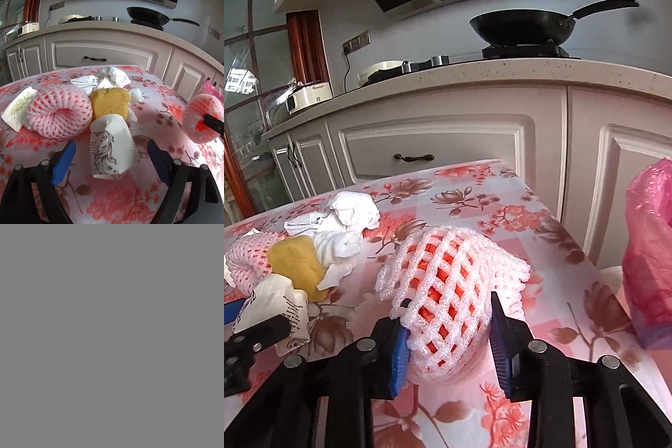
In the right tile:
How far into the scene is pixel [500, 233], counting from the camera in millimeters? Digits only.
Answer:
277
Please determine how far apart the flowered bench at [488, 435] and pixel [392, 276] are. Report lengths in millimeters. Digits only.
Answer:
114
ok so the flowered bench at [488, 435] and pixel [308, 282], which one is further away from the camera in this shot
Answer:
pixel [308, 282]
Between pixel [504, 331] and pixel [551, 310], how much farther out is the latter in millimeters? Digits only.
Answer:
93
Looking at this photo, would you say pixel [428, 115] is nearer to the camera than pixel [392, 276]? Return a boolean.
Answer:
false
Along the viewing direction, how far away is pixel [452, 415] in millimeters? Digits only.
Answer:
121
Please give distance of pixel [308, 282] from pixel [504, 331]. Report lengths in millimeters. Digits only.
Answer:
194
